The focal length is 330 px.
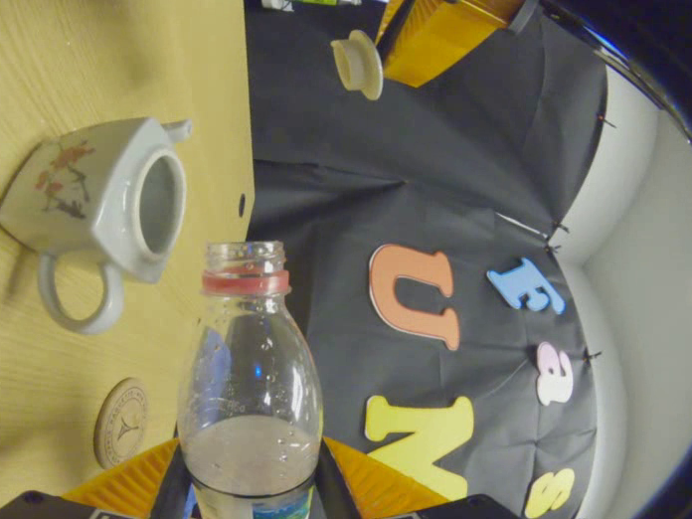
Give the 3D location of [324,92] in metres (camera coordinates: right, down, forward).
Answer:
(-0.029, -0.673, 1.001)

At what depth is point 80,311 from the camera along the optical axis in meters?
0.158

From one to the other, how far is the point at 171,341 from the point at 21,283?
10.70 inches

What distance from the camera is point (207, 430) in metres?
0.086

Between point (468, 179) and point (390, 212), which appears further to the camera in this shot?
point (468, 179)

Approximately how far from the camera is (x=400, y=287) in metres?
0.907

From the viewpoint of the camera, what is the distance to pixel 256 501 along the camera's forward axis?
83 millimetres

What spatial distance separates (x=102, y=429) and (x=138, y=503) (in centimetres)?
18.8

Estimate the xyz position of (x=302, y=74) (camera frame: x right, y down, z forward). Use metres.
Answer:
(-0.090, -0.724, 0.922)

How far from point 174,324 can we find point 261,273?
0.330m

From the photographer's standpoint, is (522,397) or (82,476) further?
(522,397)

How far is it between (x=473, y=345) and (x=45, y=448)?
980 mm

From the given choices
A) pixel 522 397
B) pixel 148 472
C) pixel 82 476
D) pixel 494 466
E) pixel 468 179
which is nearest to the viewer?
pixel 148 472

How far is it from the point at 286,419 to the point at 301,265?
75.0cm

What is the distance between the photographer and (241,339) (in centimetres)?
9.8

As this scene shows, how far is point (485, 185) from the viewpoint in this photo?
4.319 ft

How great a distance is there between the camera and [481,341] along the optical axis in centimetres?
90.0

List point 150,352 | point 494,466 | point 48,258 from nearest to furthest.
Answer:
point 48,258 < point 150,352 < point 494,466

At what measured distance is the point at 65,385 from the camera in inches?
5.39

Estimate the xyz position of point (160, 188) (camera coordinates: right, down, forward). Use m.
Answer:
(-0.095, -0.047, 0.147)

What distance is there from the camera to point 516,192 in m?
1.370

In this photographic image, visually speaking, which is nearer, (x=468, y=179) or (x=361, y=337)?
(x=361, y=337)

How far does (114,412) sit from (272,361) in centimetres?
22.1
